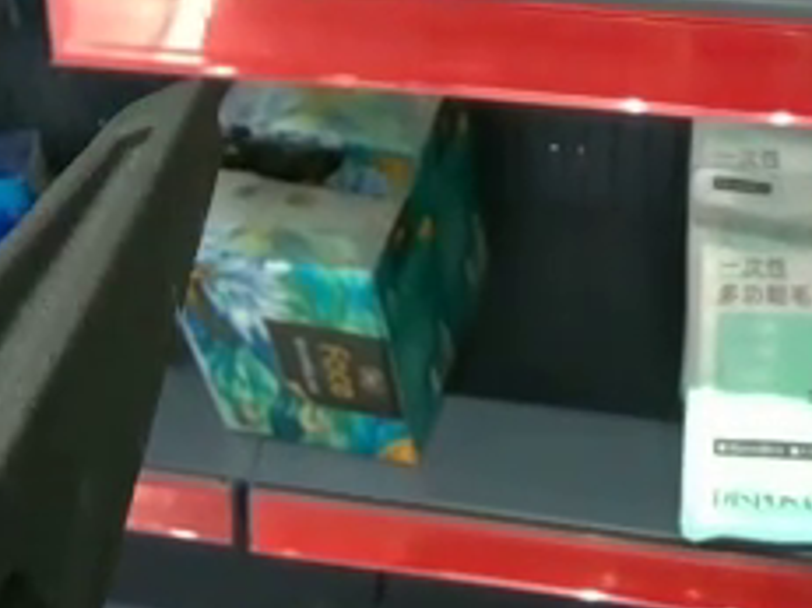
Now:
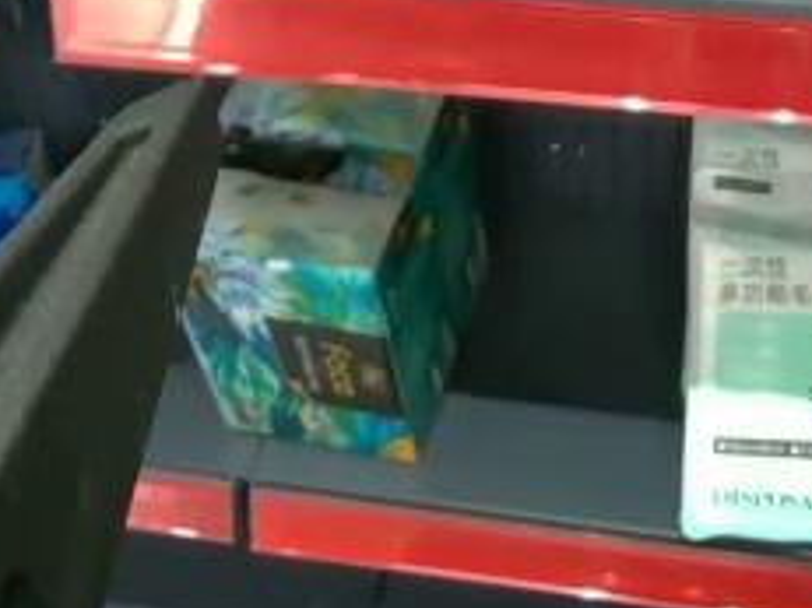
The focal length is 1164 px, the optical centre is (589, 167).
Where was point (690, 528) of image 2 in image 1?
[690, 530]
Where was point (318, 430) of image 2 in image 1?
[316, 431]
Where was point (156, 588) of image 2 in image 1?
[156, 589]
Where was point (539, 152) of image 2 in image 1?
[538, 153]
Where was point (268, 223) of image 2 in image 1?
[267, 224]
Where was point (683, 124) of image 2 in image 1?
[682, 126]
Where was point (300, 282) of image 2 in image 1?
[299, 284]
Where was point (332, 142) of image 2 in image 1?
[330, 143]
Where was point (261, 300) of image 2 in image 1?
[260, 302]
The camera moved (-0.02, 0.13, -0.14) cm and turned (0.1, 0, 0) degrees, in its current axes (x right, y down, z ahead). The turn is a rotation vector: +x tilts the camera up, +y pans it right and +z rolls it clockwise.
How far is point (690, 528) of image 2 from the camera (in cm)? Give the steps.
Match in image 1: (690, 530)
Lens distortion: small
Corrected for the turn = (690, 530) rotated by (-0.1, 0, 0) degrees = (690, 532)
Parallax in y = 532 − 528 = 4 px, too small to triangulate
Depth ≈ 67.0 cm
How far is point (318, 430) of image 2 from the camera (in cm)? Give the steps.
Match in image 1: (316, 431)
Lens distortion: small
Corrected for the turn = (316, 431) rotated by (-0.1, 0, 0) degrees = (316, 433)
Parallax in y = 433 − 430 = 3 px, too small to triangulate
Depth ≈ 71.0 cm
